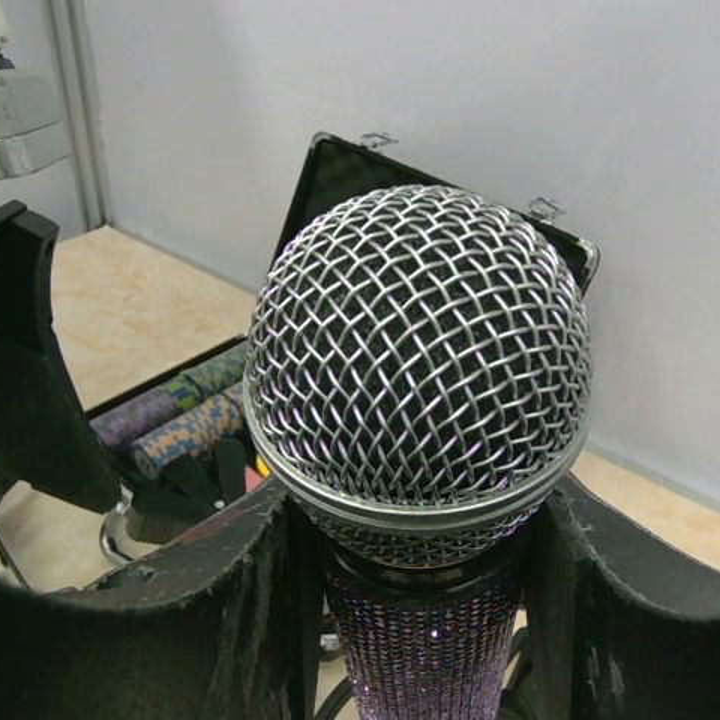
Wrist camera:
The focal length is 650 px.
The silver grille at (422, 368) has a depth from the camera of 8.3 centimetres.
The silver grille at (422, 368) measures 5.1 centimetres across.
